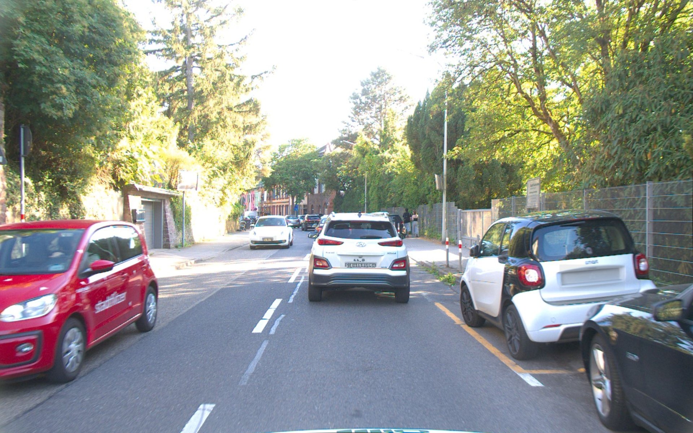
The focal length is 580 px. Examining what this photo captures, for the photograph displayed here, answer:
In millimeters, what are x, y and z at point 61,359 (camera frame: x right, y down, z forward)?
(-2686, 1286, 5379)

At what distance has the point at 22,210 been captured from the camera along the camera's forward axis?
11.5 meters

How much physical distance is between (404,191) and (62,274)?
36.0 metres

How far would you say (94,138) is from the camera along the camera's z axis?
12.8 m

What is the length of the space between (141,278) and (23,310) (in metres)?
2.27

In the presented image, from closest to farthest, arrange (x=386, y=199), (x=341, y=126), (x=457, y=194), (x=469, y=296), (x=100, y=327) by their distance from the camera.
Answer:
(x=100, y=327) → (x=469, y=296) → (x=457, y=194) → (x=386, y=199) → (x=341, y=126)

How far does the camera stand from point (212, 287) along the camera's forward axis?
42.5 ft

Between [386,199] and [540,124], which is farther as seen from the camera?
[386,199]

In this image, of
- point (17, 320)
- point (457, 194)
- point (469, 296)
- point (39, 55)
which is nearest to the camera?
point (17, 320)

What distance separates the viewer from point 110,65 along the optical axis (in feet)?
42.2

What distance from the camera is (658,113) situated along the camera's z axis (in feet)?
34.0

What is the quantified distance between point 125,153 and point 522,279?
47.7ft

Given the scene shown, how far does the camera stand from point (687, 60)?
39.7ft

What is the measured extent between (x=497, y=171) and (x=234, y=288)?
698 inches

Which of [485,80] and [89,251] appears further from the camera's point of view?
[485,80]

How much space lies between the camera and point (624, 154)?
11459mm

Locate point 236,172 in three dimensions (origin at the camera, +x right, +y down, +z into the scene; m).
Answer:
(-7.41, -2.45, 37.25)

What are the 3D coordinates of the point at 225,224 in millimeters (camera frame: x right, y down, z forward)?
(-9434, 814, 43250)

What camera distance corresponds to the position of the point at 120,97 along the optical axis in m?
14.0

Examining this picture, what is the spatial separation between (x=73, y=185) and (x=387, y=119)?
4232 centimetres

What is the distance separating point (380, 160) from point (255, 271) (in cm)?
3518

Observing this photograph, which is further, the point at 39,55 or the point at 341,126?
the point at 341,126

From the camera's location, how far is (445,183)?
2755 cm
